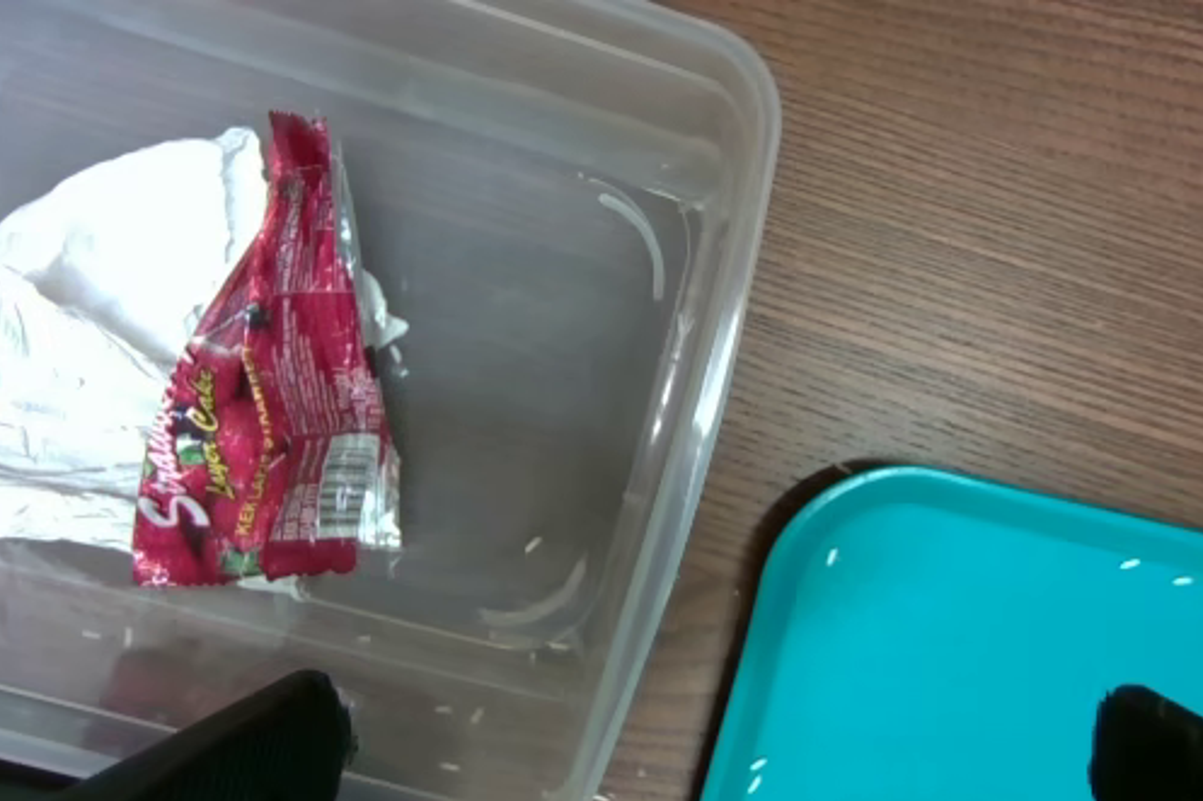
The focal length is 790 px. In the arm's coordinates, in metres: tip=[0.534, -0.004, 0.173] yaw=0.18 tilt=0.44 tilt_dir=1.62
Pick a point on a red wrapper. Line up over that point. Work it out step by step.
Red wrapper: at (269, 470)
Going straight down, the gripper lands at: (687, 524)
Error right in the picture ≈ -0.120 m
Error up in the picture ≈ 0.020 m
Picture right, in the arm's axes = (cos(yaw), sin(yaw)) = (cos(0.18), sin(0.18)) = (0.984, 0.179)
Picture up, in the arm's axes = (-sin(yaw), cos(yaw)) = (-0.179, 0.984)
Move = error right × picture right + error up × picture up = -0.120 × (0.984, 0.179) + 0.020 × (-0.179, 0.984) = (-0.122, -0.002) m
New position = tip + move = (0.534, -0.004) + (-0.122, -0.002) = (0.412, -0.006) m
Distance to move = √((-0.122)² + (-0.002)²) = 0.122 m
Lined up already (within 0.02 m)? 0.122 ≥ 0.02, so no
